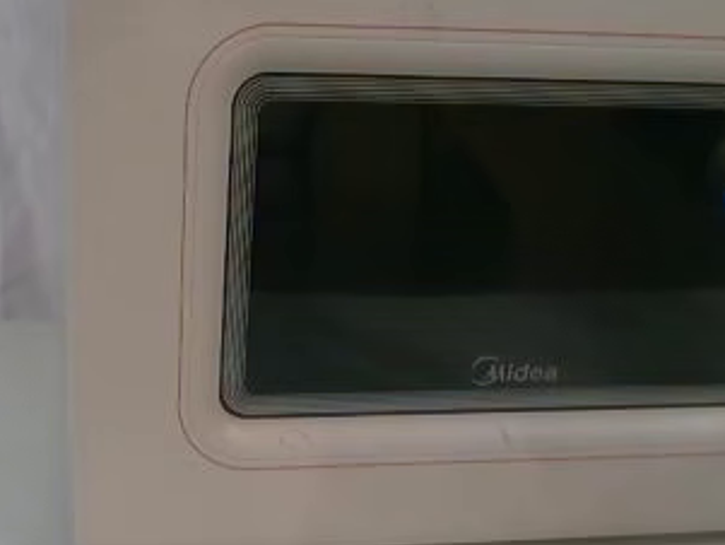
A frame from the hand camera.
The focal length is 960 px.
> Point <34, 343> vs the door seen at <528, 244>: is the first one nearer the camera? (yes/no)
No.
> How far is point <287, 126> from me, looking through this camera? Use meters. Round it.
0.31 meters.
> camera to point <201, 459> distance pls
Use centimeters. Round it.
34 centimeters.
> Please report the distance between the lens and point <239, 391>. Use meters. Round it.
0.34 meters.
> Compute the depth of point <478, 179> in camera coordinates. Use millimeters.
343 millimeters.
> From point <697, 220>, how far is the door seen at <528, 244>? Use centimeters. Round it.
7 centimeters.
